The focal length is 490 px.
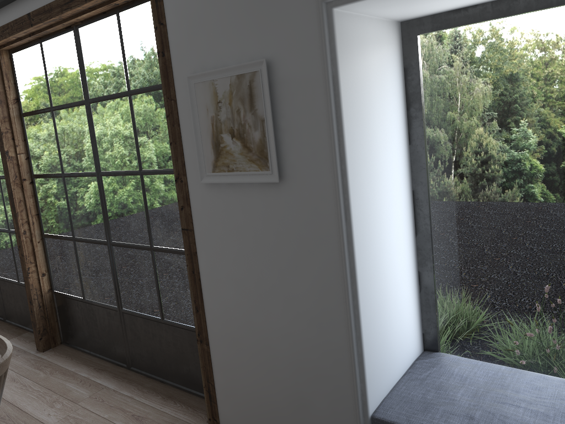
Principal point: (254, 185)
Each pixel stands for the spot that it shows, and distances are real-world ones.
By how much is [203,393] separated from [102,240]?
110 cm

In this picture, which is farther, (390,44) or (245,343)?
(245,343)

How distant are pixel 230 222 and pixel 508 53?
1291 millimetres

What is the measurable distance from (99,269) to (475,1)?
8.41ft

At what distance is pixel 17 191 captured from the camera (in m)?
3.41

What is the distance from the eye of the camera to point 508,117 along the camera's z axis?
191 centimetres

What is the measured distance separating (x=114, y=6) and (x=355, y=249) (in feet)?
5.85

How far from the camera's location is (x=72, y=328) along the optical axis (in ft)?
11.5

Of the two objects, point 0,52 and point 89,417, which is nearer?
point 89,417

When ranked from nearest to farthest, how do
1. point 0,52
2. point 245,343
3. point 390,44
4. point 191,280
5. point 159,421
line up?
point 390,44, point 245,343, point 191,280, point 159,421, point 0,52

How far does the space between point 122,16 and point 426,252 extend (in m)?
1.92

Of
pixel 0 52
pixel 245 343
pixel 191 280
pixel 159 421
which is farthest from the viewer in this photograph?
pixel 0 52

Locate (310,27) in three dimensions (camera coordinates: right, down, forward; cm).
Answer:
(20, -56, 171)

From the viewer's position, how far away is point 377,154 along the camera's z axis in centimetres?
192

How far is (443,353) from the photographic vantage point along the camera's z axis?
2234mm

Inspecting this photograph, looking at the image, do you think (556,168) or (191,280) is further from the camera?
(191,280)

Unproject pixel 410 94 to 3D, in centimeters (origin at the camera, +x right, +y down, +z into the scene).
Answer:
(68, -40, 213)

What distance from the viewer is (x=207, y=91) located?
204cm

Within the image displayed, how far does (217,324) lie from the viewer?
2.29 m

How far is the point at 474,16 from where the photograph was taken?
191 cm

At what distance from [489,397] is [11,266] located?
3.57 m

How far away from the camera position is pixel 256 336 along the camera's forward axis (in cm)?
215

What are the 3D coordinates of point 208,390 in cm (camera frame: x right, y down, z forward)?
(-23, 102, 242)
